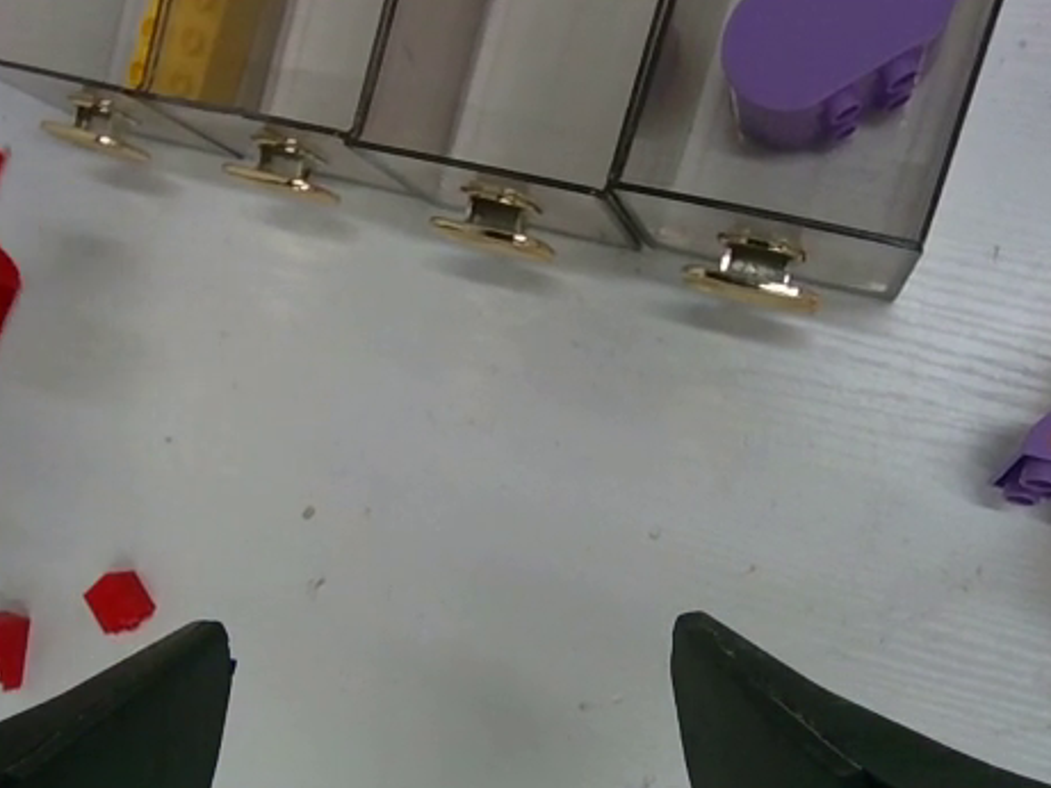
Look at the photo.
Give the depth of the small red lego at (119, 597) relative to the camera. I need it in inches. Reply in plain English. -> Relative to the camera, the small red lego at (119, 597) sits at a depth of 14.1 inches.
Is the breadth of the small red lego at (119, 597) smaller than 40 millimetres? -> yep
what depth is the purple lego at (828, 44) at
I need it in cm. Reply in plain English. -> Looking through the camera, the purple lego at (828, 44) is about 24.2 centimetres away.
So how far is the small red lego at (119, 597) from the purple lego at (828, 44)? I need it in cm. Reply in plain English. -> Between the small red lego at (119, 597) and the purple lego at (828, 44), the distance is 30.9 centimetres.
